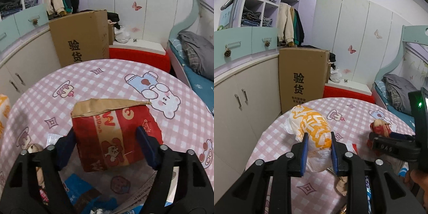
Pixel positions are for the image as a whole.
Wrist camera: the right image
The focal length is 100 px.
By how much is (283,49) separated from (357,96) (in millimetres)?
1055

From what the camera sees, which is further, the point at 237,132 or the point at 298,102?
the point at 298,102

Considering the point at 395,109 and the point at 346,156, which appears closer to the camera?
the point at 346,156

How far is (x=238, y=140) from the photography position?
20.86 inches

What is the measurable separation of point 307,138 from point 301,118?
0.040 meters

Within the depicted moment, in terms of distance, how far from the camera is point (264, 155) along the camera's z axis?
0.173 meters

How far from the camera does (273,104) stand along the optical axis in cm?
99.5

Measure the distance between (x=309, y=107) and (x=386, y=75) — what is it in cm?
155.0

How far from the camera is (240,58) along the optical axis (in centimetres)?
49.6

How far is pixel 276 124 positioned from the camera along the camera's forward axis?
25.0cm

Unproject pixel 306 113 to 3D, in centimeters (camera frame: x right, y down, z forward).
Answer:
(-2.2, 1.0, 15.1)

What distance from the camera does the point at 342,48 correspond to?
1.308 m

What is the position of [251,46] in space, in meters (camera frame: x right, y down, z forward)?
(-0.535, -0.481, 0.547)

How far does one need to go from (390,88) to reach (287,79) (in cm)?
126.3

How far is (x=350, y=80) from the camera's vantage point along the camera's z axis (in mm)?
1569

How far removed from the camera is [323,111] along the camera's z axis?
12.60 inches

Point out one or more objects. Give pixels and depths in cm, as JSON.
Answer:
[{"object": "white plastic bag", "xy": [312, 130], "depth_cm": 11.6}, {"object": "tall brown cardboard box", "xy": [302, 77], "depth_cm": 91.5}, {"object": "crumpled brown paper", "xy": [341, 184], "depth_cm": 13.5}]

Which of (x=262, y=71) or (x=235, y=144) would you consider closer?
(x=235, y=144)
